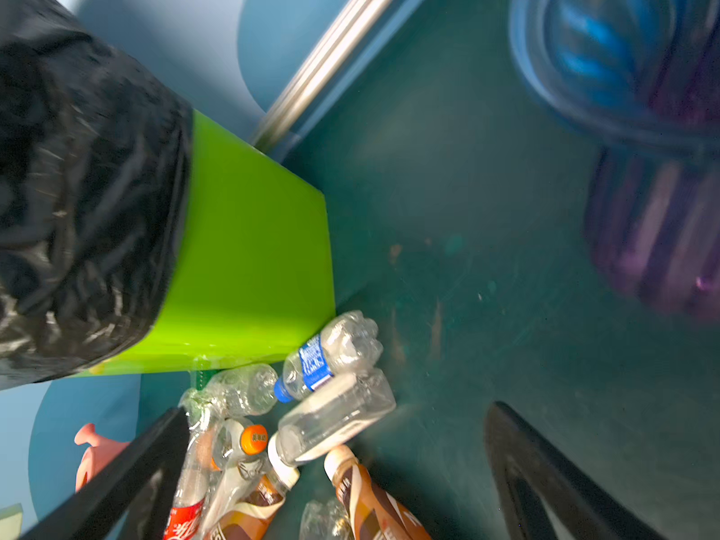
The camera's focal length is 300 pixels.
Lining my fingers up with the brown Nescafe bottle at pixel (x=376, y=512) takes a sideways move of 1.7 inches to the right.
Along where the gripper points, the separation between its tips and the brown Nescafe bottle at pixel (x=376, y=512) is 2.9 inches.
To point straight at the brown Nescafe bottle at pixel (x=376, y=512), the robot's hand shifts in its camera picture down.
